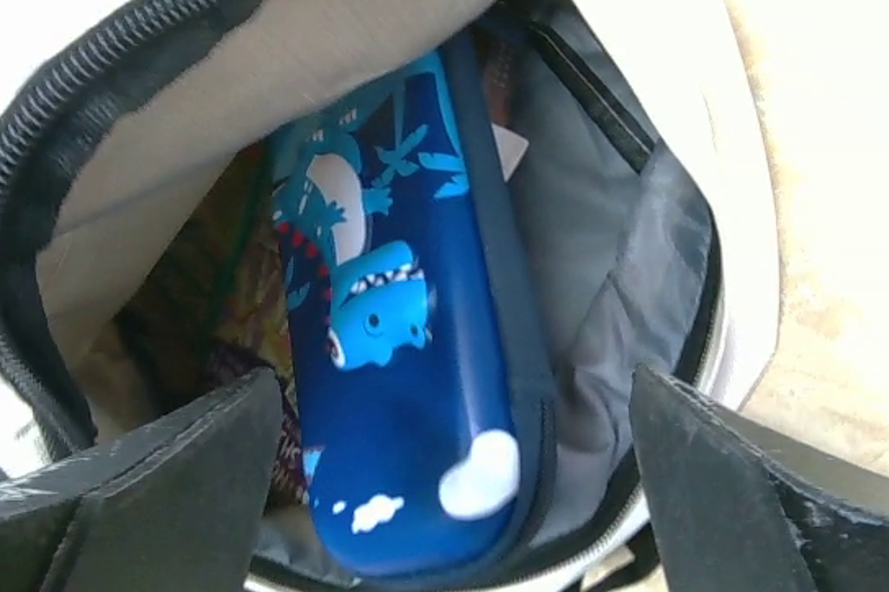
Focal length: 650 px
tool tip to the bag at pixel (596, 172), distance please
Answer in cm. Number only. 14.2
